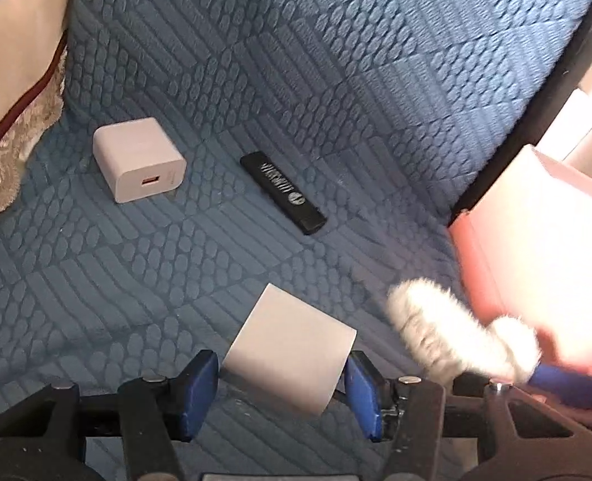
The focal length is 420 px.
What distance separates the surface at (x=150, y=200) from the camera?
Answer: 25.0 cm
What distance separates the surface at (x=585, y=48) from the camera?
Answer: 23.6 cm
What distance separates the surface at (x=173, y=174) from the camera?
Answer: 25.4 cm
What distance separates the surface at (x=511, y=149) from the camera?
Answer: 29.9 cm
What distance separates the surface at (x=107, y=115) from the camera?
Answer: 26.9 cm
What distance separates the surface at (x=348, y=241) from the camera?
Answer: 29.1 cm
